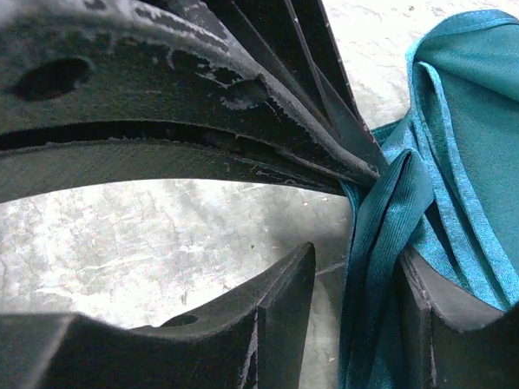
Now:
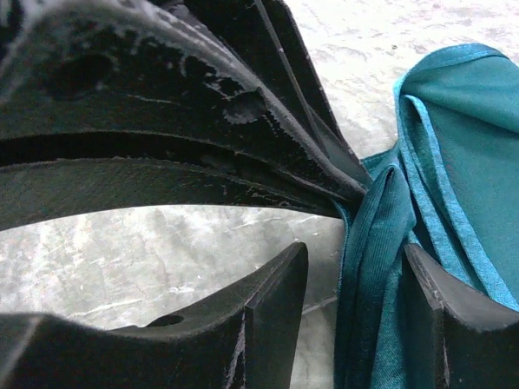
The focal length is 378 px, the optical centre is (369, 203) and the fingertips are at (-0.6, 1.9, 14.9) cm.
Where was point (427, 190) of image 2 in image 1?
[436, 162]
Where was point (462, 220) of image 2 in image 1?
[470, 194]
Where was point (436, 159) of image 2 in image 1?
[447, 131]
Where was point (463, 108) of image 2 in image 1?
[477, 78]
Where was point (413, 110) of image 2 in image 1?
[426, 78]
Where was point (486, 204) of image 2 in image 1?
[495, 179]
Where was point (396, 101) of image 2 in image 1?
[409, 67]
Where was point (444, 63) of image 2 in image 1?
[461, 30]
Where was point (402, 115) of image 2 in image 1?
[414, 82]
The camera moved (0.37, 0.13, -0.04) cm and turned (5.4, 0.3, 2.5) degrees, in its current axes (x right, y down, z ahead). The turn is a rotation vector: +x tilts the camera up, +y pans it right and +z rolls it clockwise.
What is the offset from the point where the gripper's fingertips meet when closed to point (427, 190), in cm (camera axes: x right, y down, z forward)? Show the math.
Match in image 1: (436, 162)
Lens distortion: small
Without the rotation = (436, 162) rotated by (-5.4, -0.3, -2.5) degrees = (432, 195)
Parallax in x = 432 - 427 = 5 px, too small to triangulate
Estimated depth ≈ 16.6 cm
Right of the camera = (x - centre x) × depth / focal length = (427 - 369) × 16.6 / 378 = 2.5 cm
Down from the camera = (y - centre y) × depth / focal length = (190 - 203) × 16.6 / 378 = -0.6 cm
From the fingertips = (right, down, depth) - fingertips = (2.5, -0.6, 16.6) - (-0.6, 1.9, 14.9) = (3.1, -2.5, 1.7) cm
Between the fingers? no
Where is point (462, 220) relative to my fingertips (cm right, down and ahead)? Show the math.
Match in image 1: (470, 194)
Lens distortion: small
Without the rotation = (470, 194) rotated by (-5.4, -0.3, -2.5) degrees = (468, 225)
Parallax in x = 468 - 462 = 6 px, too small to triangulate
Estimated depth ≈ 15.8 cm
Right of the camera = (x - centre x) × depth / focal length = (462 - 369) × 15.8 / 378 = 3.9 cm
Down from the camera = (y - centre y) × depth / focal length = (220 - 203) × 15.8 / 378 = 0.7 cm
From the fingertips = (right, down, depth) - fingertips = (3.9, 0.7, 15.8) - (-0.6, 1.9, 14.9) = (4.5, -1.2, 0.9) cm
Between the fingers? maybe
